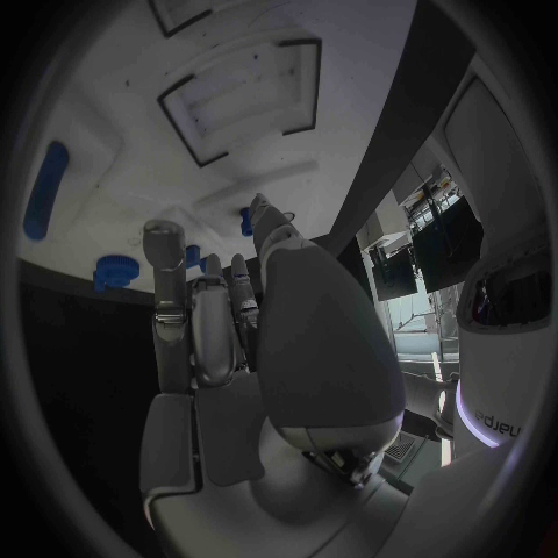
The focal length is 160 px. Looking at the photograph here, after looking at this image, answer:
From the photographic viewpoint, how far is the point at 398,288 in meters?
1.308

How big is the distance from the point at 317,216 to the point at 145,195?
0.197 m

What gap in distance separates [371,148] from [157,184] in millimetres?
182

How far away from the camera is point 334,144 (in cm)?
10.3

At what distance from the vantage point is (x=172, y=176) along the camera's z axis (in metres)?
0.086

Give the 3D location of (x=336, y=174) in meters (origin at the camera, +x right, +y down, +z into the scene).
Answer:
(0.062, -0.084, 0.138)

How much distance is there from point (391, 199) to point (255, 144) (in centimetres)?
179.8

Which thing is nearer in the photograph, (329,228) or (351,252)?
(329,228)

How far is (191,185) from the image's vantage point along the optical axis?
0.329ft

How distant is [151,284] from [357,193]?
35.2 cm

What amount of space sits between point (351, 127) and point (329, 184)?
60 mm

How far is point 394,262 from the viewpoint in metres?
1.336

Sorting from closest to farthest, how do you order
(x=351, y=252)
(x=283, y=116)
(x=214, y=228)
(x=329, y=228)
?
(x=283, y=116)
(x=214, y=228)
(x=329, y=228)
(x=351, y=252)

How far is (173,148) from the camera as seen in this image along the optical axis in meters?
0.070

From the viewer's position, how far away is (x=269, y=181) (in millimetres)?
117

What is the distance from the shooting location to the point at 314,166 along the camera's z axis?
0.387ft

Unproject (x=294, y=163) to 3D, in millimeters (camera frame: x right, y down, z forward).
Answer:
(16, -75, 112)

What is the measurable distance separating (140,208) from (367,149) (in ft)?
0.670

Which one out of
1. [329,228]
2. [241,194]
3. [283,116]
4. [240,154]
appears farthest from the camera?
[329,228]

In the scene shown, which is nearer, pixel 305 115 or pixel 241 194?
pixel 305 115

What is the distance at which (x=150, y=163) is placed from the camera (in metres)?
0.069

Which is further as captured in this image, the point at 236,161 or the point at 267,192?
the point at 267,192

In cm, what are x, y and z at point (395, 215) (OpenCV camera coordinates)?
(122.4, -51.8, 126.4)
